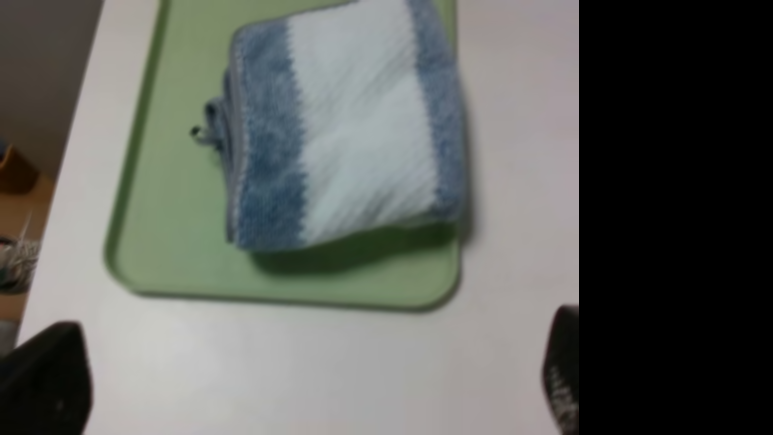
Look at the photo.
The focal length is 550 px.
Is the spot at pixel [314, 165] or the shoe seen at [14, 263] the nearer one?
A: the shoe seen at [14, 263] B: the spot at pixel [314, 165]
B: the spot at pixel [314, 165]
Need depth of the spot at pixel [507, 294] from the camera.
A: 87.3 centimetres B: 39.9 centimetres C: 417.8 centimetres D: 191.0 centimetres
B: 39.9 centimetres
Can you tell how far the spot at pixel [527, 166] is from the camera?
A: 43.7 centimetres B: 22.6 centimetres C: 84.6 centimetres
A: 43.7 centimetres
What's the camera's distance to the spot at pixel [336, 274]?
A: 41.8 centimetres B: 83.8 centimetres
A: 41.8 centimetres
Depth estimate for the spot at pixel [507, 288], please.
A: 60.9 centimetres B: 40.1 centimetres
B: 40.1 centimetres
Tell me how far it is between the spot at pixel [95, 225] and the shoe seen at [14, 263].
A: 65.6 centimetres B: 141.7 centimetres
A: 65.6 centimetres
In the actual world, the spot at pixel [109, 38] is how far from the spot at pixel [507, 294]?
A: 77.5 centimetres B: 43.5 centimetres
B: 43.5 centimetres
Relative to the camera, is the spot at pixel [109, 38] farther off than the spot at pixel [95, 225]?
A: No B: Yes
B: Yes
